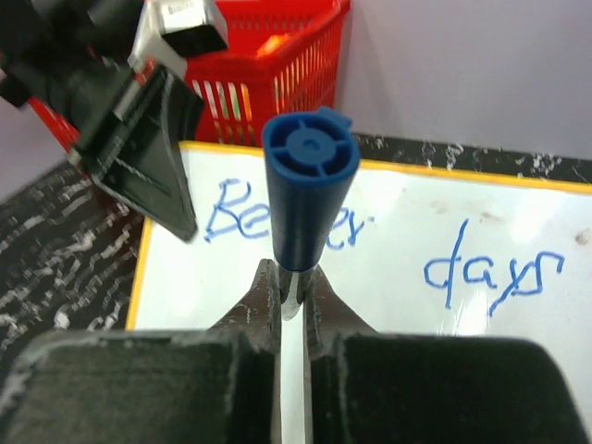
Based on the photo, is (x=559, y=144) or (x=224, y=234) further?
(x=559, y=144)

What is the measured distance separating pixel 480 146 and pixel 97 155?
1.993 ft

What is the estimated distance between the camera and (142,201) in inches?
10.63

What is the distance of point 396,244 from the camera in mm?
241

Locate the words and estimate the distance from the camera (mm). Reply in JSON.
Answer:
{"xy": [490, 274], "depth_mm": 226}

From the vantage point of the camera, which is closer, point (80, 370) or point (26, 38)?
point (80, 370)

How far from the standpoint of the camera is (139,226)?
0.546m

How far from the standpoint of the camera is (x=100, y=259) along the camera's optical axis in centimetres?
50.0

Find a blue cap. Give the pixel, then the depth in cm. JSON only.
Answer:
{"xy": [308, 191], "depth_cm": 5.1}

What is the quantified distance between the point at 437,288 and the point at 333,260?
69 mm

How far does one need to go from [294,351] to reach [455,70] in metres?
0.533

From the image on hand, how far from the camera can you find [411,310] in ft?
0.763

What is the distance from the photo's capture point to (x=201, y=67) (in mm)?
365

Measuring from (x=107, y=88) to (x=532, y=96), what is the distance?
59.2 cm

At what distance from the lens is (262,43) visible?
63.1 centimetres

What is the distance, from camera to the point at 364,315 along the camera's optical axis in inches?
9.35

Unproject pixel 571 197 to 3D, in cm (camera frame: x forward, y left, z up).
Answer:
(22.1, -16.7, 1.8)

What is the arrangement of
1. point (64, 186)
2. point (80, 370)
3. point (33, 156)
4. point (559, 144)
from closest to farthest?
point (80, 370) < point (559, 144) < point (64, 186) < point (33, 156)

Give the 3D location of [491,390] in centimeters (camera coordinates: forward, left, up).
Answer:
(3.1, -1.6, -1.4)
